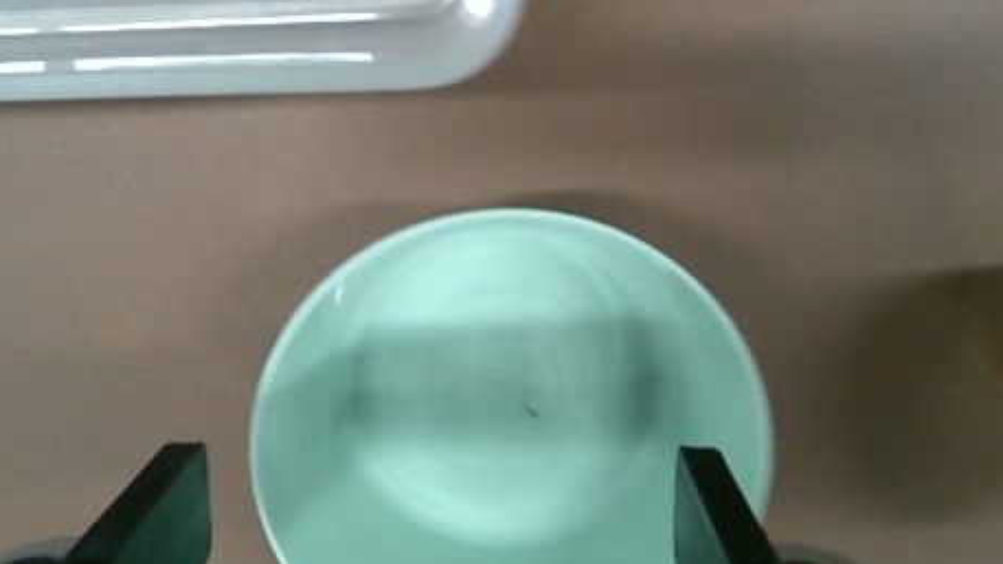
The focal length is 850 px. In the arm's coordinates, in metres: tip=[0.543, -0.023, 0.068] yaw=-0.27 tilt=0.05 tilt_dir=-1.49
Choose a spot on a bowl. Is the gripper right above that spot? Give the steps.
Bowl: at (479, 400)
Spot straight below the gripper: (452, 371)
Error right in the image ≈ 0.008 m
Error up in the image ≈ -0.009 m
Image right, in the arm's axes = (cos(yaw), sin(yaw)) = (cos(-0.27), sin(-0.27)) = (0.964, -0.267)
Image up, in the arm's axes = (-sin(yaw), cos(yaw)) = (0.267, 0.964)
Move = error right × image right + error up × image up = 0.008 × (0.964, -0.267) + (-0.009) × (0.267, 0.964) = (0.005, -0.011) m
Goal = tip + move = (0.543, -0.023) + (0.005, -0.011) = (0.548, -0.034) m
Distance to move = √(0.005² + (-0.011)²) = 0.012 m
Lined up (within 0.02 m)? 0.012 < 0.02, so yes
